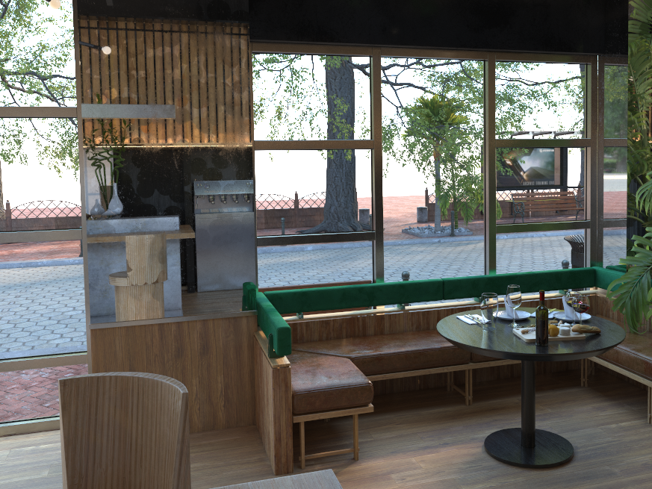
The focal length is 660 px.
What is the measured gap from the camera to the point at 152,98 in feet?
13.8

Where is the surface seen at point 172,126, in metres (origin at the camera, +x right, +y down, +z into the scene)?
(-0.97, -0.75, 4.26)

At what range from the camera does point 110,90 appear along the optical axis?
163 inches

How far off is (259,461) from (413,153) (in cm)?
251

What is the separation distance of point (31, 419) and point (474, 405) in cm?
304

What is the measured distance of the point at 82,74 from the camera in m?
4.10

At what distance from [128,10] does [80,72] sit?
1.57 feet

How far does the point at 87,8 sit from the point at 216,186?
52.0 inches

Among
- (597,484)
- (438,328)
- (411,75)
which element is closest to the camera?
(597,484)

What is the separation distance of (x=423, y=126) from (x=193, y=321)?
2.27 metres

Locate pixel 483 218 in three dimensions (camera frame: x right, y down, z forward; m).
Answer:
(1.29, -0.21, 5.34)

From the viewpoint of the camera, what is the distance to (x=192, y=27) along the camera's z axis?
422cm

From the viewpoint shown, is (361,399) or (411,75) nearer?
(361,399)

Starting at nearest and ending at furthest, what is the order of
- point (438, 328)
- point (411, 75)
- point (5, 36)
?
point (438, 328), point (5, 36), point (411, 75)

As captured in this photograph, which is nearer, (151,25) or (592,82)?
(151,25)

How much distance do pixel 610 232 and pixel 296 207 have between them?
2.62m

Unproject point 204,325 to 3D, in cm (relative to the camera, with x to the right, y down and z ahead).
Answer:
(-79, 52, 446)

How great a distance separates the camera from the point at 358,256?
512 cm

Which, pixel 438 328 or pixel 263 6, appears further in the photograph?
pixel 263 6

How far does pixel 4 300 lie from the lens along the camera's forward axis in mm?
4570

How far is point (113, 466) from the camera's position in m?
2.14

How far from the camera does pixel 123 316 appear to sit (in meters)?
4.33

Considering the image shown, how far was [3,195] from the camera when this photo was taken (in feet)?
14.7
